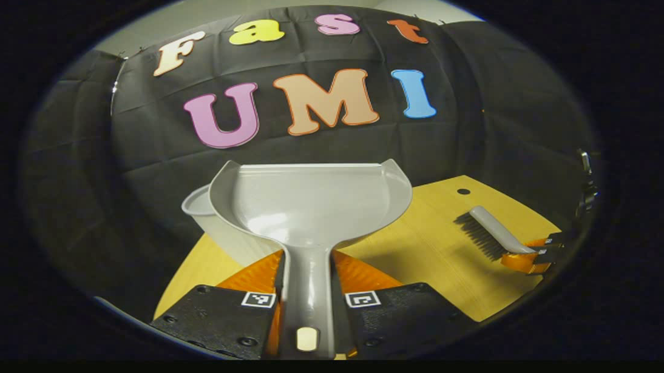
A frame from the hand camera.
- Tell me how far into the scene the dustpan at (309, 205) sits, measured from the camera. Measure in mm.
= 197
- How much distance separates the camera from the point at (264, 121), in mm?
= 611
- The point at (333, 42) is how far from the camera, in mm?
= 509
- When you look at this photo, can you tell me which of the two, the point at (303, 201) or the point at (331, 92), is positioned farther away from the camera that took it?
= point at (331, 92)
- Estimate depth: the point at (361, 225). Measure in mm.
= 182
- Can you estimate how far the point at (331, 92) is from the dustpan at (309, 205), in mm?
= 564
